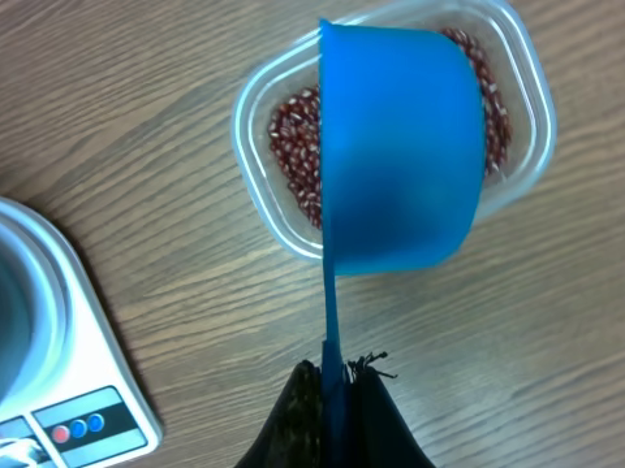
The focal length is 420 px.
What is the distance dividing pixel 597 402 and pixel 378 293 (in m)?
0.180

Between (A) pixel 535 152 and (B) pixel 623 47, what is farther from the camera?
(B) pixel 623 47

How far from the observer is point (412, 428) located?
1.015 feet

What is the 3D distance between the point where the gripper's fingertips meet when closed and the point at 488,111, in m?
0.195

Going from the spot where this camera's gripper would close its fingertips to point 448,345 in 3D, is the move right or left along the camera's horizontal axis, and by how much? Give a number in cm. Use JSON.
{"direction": "right", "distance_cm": 9.1}

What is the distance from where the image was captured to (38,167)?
315 millimetres

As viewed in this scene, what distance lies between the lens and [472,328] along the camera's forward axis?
294 millimetres

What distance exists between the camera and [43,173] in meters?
0.315

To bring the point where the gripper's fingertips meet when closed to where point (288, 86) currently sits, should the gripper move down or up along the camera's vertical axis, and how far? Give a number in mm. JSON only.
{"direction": "up", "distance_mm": 115}

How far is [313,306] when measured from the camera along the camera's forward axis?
0.305 metres

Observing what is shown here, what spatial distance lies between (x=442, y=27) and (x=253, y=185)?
5.19 inches

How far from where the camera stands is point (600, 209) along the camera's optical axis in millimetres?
271

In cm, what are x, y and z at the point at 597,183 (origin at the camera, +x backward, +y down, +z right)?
(-26.9, -3.4, 19.3)

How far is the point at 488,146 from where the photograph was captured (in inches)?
9.26

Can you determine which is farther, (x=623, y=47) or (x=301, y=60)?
(x=623, y=47)

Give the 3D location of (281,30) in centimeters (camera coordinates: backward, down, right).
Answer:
(-28.2, -13.6, -2.0)

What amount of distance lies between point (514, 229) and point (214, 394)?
0.251m

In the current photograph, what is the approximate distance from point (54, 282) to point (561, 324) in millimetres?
347

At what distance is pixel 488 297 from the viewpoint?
28.9 centimetres

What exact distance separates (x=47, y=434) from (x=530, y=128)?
1.260 ft

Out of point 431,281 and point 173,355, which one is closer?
point 431,281

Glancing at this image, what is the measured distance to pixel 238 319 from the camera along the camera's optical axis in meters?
0.314

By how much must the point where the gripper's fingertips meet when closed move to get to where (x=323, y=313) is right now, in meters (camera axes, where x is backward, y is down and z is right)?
(-0.211, 0.023, 0.001)

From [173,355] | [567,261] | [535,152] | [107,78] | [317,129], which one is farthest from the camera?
[173,355]

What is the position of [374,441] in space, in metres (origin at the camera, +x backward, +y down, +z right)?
(-0.061, 0.030, 0.009)

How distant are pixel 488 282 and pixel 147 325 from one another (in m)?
0.250

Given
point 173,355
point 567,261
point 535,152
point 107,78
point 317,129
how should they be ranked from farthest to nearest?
point 173,355 → point 107,78 → point 567,261 → point 317,129 → point 535,152
